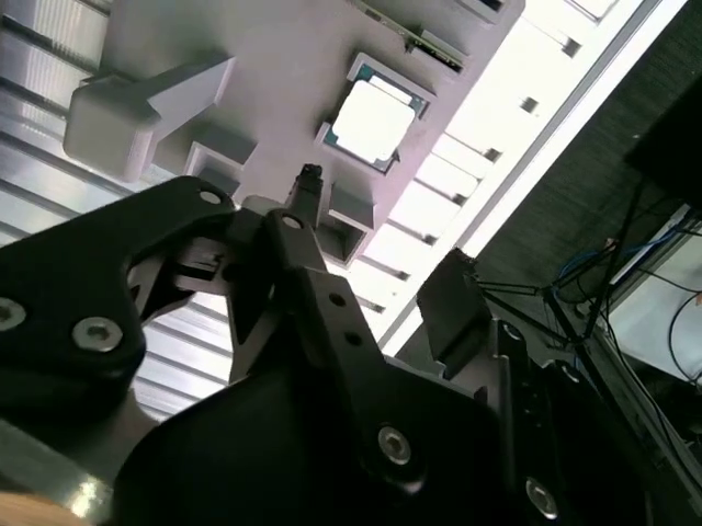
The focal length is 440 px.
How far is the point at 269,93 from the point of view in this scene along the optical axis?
28.5 cm

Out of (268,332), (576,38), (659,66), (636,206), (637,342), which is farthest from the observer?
(637,342)

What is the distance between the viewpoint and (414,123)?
28.8 cm

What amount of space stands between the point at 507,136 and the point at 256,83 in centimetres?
17.4

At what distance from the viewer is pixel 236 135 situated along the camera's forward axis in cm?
30.1

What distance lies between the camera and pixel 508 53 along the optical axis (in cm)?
27.3

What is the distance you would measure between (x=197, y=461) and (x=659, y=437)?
1232 mm

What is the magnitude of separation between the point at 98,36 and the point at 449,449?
321mm

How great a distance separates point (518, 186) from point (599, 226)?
111.8 centimetres

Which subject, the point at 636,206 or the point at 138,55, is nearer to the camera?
the point at 138,55

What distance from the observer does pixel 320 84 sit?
0.923ft

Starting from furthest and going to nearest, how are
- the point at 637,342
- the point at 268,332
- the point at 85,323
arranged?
the point at 637,342
the point at 268,332
the point at 85,323

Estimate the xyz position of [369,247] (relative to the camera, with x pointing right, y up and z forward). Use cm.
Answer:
(1.6, 1.1, 35.3)

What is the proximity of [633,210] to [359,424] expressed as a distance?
4.410 ft

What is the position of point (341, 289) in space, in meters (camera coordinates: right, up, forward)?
(-0.002, -0.006, 0.091)

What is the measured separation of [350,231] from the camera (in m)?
0.320

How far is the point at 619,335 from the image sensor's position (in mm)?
1295

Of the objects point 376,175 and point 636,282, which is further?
point 636,282

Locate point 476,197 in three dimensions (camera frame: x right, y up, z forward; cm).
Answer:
(9.6, 4.8, 32.7)

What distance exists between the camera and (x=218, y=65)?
25.5cm

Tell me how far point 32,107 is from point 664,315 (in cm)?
149.6

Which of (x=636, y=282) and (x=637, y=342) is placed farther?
(x=637, y=342)

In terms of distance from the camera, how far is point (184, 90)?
0.700 feet
